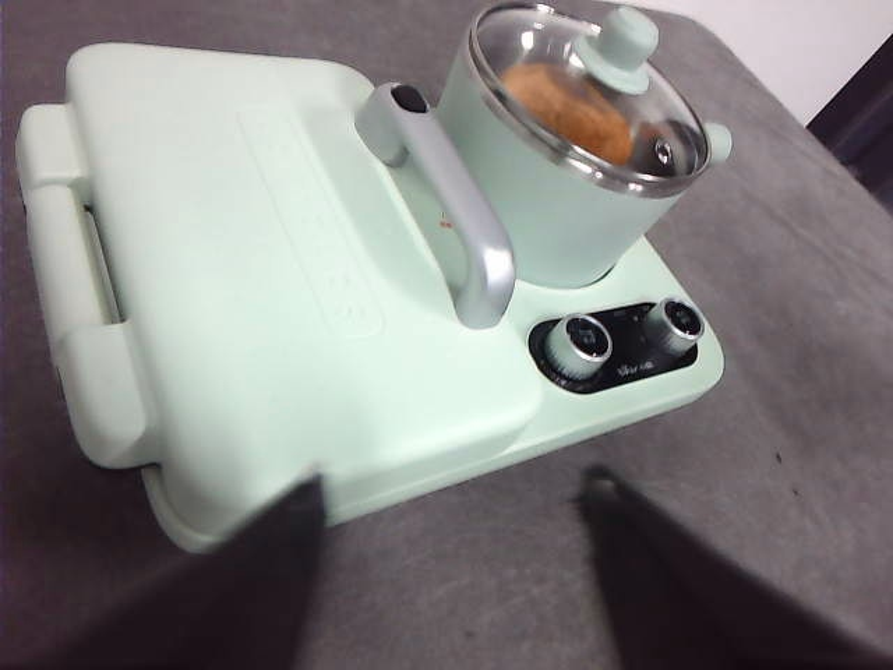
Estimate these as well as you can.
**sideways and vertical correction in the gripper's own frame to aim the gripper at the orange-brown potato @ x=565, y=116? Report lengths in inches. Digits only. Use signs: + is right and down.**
[+2.5, -2.4]

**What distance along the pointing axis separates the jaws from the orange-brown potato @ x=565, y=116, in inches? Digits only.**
11.3

